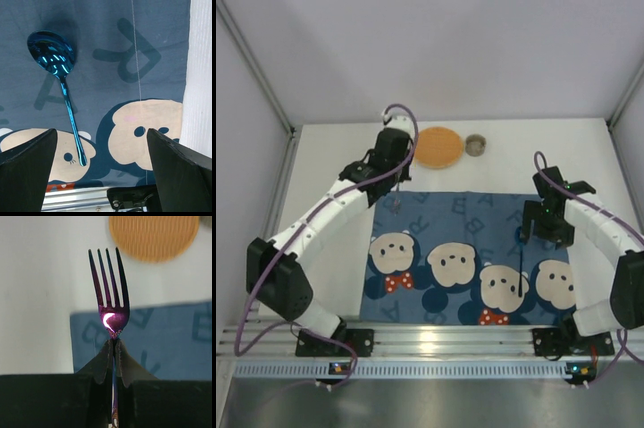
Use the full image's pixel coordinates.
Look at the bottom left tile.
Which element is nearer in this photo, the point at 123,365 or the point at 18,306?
the point at 123,365

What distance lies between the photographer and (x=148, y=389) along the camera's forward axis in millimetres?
31

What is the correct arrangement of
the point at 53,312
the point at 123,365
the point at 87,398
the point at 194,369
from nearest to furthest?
the point at 87,398, the point at 123,365, the point at 194,369, the point at 53,312

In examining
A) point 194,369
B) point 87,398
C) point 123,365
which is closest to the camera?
point 87,398

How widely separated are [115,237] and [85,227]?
0.07 meters

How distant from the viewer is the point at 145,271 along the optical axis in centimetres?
34.3

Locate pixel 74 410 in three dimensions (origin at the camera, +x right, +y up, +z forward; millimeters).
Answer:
(-6, -15, 30)

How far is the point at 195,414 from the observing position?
28mm

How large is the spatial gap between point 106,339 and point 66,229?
0.25 m

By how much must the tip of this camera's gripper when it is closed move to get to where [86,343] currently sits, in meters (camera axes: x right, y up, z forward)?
(-0.047, -0.024, 0.198)

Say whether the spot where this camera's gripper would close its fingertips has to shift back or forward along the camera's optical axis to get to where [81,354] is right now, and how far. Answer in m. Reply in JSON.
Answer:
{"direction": "forward", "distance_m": 0.198}

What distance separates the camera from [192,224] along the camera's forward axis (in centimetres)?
32.1

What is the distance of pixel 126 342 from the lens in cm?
33.8

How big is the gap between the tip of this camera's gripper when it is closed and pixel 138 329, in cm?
19.6

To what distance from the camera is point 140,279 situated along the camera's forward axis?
34.3cm

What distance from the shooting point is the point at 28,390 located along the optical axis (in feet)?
0.11

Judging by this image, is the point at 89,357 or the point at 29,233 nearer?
the point at 89,357

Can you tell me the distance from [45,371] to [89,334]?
0.12 metres

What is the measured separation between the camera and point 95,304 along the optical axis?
0.35 metres

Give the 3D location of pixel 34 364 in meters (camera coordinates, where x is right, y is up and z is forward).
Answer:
(-0.147, -0.087, 0.358)

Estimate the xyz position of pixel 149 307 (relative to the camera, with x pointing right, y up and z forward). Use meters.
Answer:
(0.086, 0.029, 0.337)

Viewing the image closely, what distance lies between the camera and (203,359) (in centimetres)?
31.7

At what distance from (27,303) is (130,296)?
8.56 inches

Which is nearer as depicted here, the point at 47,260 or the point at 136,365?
the point at 136,365

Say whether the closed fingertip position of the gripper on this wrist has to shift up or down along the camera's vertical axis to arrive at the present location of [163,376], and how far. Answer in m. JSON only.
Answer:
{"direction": "down", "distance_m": 0.084}

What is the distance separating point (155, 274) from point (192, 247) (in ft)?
0.30

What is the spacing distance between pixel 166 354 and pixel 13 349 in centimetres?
31.3
